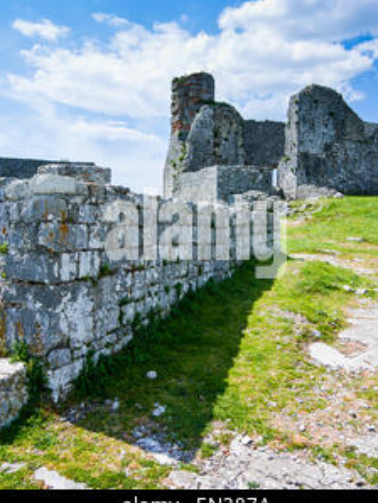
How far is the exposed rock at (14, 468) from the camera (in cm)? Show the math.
Opposite edges: (0, 467), (26, 467)
Actual size ≈ 24.1 cm
Size in the image = 26 − 0 = 26 px
Focal length ≈ 420 px
Distance from the camera = focal length × actual size / size in the image = 420 × 24.1 / 26 = 389.3 cm
